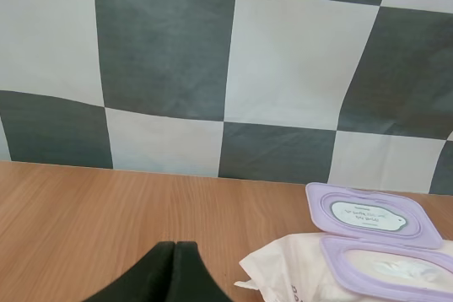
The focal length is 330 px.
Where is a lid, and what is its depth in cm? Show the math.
Pixel: (367, 215)
Edge pixels: (309, 205), (434, 226)
Size in the image = sqrt((434 - 309)^2 + (226 - 205)^2) = 127 px
Physical size: about 11.0 cm
Distance from the camera = focal length * physical size / size in the image = 330 * 11.0 / 127 = 28.6 cm
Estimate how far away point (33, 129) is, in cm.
44.2
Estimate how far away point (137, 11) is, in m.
0.369
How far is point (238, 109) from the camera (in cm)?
42.6
